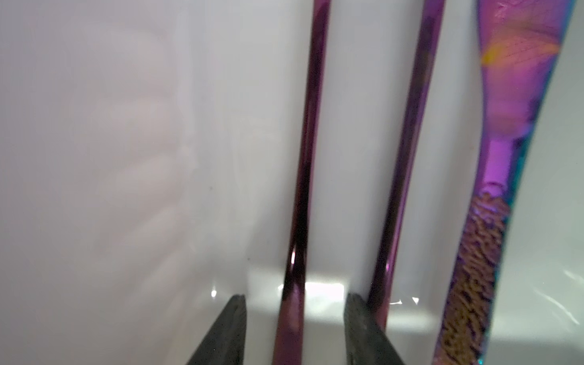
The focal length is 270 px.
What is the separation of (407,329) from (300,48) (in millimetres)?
96

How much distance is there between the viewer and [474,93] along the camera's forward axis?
73 millimetres

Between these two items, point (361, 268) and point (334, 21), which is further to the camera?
point (361, 268)

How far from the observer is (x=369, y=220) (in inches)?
3.49

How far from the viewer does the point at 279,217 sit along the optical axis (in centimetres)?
9.3

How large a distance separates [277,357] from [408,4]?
0.122 m

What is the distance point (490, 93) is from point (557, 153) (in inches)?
0.99

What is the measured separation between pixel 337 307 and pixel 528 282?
6.2cm

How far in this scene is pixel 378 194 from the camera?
8.5cm

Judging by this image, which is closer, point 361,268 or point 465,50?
point 465,50

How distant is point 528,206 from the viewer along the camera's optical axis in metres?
0.081

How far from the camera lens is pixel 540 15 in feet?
0.214

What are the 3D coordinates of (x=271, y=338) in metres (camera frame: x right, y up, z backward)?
(-0.008, -0.056, -0.109)

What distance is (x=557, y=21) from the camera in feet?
0.214

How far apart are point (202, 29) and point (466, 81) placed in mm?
77

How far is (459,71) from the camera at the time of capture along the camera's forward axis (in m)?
0.072

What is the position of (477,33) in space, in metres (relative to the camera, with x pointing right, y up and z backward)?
(0.050, 0.038, -0.069)

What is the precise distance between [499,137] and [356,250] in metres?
0.053

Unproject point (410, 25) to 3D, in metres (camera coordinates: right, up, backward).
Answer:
(0.032, 0.040, -0.069)

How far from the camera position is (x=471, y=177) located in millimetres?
81
